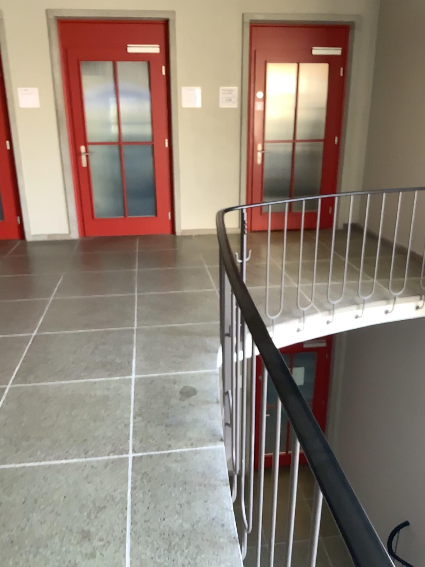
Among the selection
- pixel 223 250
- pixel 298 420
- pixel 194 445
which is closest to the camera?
pixel 298 420

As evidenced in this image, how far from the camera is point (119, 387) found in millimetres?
2658

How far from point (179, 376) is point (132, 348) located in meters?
0.48

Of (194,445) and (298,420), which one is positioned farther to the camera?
(194,445)

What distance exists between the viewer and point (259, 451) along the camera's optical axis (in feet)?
4.19

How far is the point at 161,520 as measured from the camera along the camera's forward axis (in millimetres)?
1805

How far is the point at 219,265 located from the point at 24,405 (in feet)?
4.16

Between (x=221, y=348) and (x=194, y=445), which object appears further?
(x=194, y=445)

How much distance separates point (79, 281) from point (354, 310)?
240 centimetres

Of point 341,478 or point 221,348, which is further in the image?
point 221,348

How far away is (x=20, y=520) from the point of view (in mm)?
1809

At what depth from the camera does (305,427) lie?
876mm

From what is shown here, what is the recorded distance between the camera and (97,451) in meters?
2.17

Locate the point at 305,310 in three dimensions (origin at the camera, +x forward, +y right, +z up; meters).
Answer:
(3.77, 0.73, -0.22)

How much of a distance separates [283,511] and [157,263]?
3.90 metres

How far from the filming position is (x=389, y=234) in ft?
12.0

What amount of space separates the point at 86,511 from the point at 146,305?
204cm

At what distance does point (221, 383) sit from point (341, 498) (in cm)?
107

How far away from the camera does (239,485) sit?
166cm

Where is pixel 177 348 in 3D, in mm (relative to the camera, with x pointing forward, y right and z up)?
(3098, -236, -428)

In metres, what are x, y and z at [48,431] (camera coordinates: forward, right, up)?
(2.30, -0.80, -0.72)

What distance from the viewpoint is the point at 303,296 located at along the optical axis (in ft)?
13.0

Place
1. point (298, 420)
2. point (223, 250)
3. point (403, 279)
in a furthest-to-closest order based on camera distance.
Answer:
point (403, 279)
point (223, 250)
point (298, 420)
